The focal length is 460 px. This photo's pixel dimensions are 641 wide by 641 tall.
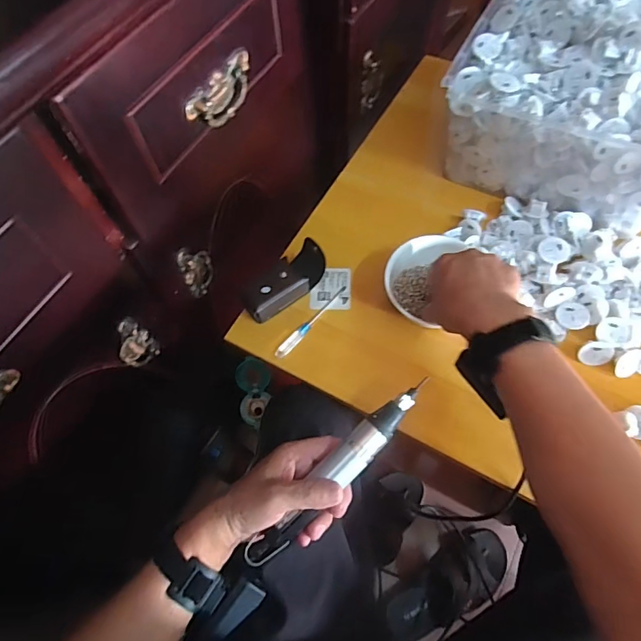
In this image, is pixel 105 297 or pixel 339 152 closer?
pixel 105 297

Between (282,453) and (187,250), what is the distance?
25.2cm

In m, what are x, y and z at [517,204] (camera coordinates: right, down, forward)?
(0.249, -0.147, 0.585)

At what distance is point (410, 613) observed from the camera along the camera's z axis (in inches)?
31.22

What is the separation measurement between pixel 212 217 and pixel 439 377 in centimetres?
32.4

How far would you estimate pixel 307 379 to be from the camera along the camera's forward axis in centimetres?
50.3

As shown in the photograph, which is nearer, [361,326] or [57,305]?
[57,305]

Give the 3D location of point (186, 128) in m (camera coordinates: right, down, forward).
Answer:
(-0.119, -0.171, 0.404)

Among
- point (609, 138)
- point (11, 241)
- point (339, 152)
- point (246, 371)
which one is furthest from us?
point (246, 371)

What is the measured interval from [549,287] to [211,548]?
0.453 meters

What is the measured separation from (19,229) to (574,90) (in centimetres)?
56.9

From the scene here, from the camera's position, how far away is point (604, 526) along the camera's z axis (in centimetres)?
27.8

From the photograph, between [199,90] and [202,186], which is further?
[202,186]

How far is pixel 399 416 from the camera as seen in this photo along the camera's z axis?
0.438 metres

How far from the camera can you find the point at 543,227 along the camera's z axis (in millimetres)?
567

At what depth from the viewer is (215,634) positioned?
0.407 meters

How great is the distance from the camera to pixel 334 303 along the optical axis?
0.553 m

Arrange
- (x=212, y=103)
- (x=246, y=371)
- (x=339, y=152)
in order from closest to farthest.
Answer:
(x=212, y=103), (x=339, y=152), (x=246, y=371)

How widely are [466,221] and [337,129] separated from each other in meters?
0.232

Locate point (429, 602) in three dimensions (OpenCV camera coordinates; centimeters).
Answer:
(19.0, 49.3, 79.7)

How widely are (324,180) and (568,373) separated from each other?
1.565 feet

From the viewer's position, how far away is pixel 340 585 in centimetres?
48.4

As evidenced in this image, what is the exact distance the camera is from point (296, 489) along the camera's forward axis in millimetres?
393
